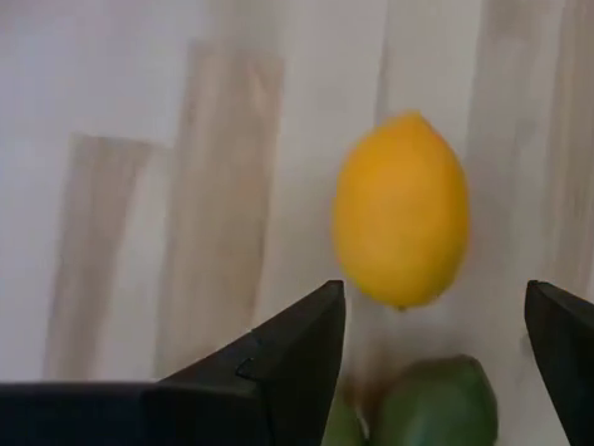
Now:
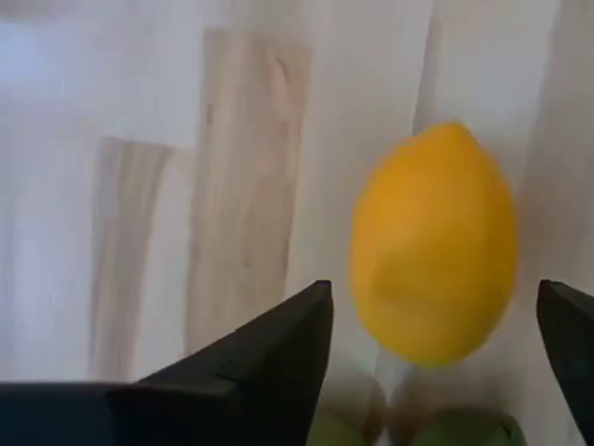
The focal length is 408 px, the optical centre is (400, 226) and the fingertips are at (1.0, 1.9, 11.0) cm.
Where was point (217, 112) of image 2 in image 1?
[197, 114]
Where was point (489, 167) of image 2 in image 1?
[445, 149]
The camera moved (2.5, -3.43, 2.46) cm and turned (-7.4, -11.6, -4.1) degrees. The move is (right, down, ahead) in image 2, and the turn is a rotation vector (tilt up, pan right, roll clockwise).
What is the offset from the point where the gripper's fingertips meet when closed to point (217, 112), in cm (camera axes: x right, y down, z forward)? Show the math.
In image 1: (197, 114)
Lens distortion: small
Corrected for the turn = (197, 114) rotated by (7.4, 11.6, 4.1) degrees = (295, 54)
Disparity in x = 295 - 217 = 78 px
Pixels from centre = 295 - 400 = -105 px
Depth = (focal length * move right - pixels from centre * move ahead) / disparity = (408 * 2.5 - (-105) * 2.46) / 78 = (1020 - (-258.3)) / 78 = 1278.3 / 78 = 16.4 cm
Right of the camera = (x - centre x) * depth / focal length = (217 - 400) * 16.4 / 408 = -7.4 cm
Down from the camera = (y - centre y) * depth / focal length = (112 - 226) * 16.4 / 408 = -4.6 cm
Offset = (right, down, depth) - fingertips = (-7.4, -4.6, 16.4) - (1.0, 1.9, 11.0) = (-8.4, -6.5, 5.4) cm
If I closed now, would that point be between the fingertips? no
